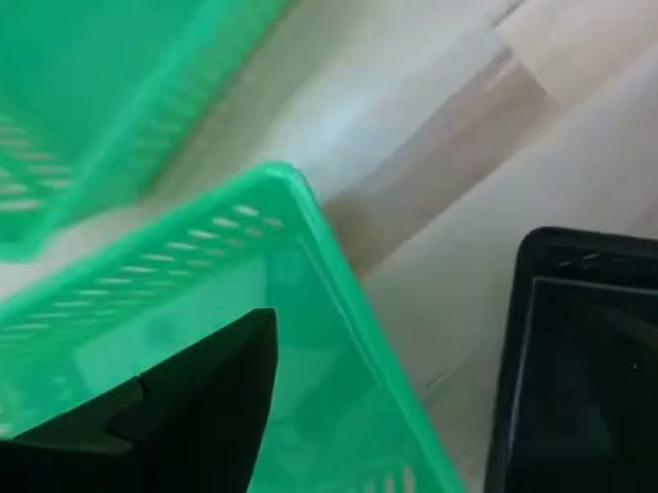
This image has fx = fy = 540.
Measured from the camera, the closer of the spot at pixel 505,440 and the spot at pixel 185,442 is the spot at pixel 185,442.
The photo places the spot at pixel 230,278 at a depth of 193 mm.
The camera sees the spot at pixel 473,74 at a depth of 181 mm.
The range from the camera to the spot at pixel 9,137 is 186 mm.
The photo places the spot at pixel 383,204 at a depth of 187 mm.
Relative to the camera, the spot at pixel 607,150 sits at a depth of 176 mm.
